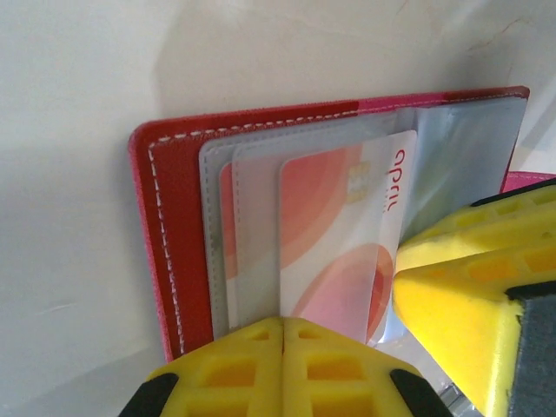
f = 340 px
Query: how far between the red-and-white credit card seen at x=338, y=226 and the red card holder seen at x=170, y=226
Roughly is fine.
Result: 0.05 m
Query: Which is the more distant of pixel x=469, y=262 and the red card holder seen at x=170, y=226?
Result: pixel x=469, y=262
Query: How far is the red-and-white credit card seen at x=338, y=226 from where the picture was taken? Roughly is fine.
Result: 0.10 m
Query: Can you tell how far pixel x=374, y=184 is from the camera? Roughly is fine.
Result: 0.10 m
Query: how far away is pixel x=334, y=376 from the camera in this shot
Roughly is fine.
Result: 0.07 m
